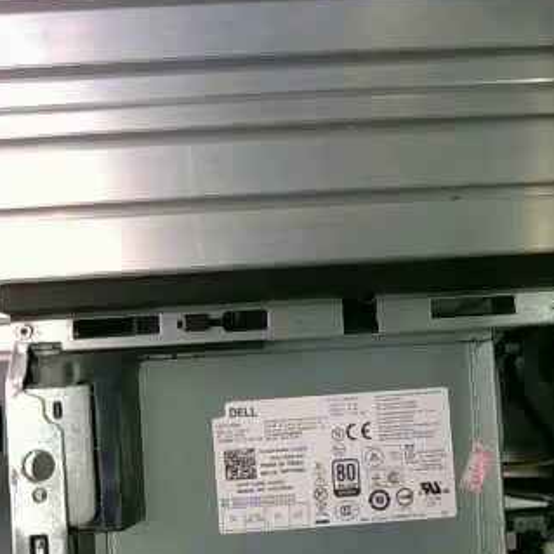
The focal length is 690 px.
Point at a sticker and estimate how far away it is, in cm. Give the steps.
Location: (308, 466)
Edge pixels: (216, 469), (451, 452)
Size in the image = √((451 - 216)² + (469 - 452)²) = 236 px
True size ≈ 7.6 cm
Depth = focal length × true size / size in the image = 690 × 7.6 / 236 = 22.2 cm
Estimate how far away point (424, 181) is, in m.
0.386
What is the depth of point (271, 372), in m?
0.223
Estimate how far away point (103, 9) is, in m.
0.385
